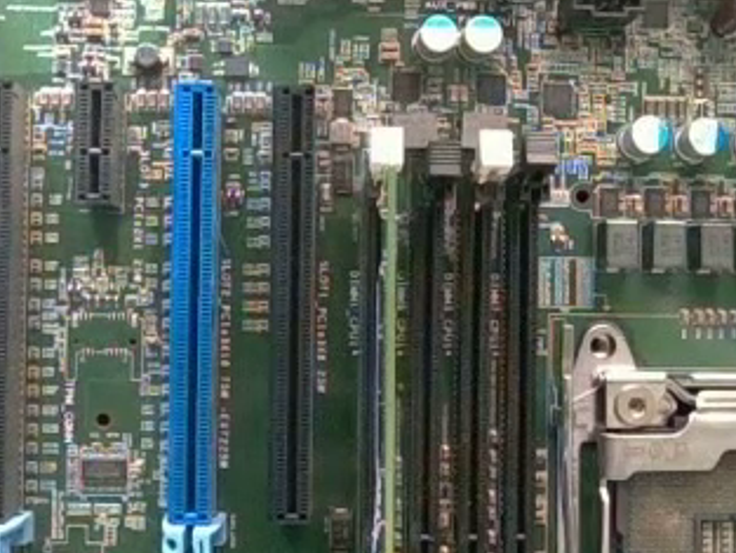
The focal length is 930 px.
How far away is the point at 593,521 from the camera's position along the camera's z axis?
20.3cm

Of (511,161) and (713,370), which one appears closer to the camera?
(511,161)

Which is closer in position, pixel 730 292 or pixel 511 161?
pixel 511 161

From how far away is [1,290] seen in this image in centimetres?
19.1

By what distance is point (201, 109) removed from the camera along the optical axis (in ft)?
0.64

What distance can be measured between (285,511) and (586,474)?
0.07 meters

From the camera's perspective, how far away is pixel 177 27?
202 mm

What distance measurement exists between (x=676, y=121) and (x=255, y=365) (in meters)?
0.11

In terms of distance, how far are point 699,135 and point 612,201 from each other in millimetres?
23

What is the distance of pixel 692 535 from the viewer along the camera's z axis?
0.20 m

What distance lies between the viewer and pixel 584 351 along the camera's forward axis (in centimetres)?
20.5

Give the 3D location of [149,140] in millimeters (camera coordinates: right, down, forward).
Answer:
(-48, -30, 201)

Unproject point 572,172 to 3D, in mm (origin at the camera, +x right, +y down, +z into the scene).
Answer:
(45, -23, 208)

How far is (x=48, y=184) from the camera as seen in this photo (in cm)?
19.9

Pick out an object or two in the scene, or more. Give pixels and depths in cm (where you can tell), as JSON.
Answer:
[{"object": "ram", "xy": [393, 398]}, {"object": "white latch", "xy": [389, 149], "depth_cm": 18.6}, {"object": "socket", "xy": [730, 542], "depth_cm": 20.4}]

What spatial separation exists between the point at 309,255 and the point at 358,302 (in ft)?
0.05

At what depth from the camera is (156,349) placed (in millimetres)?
199
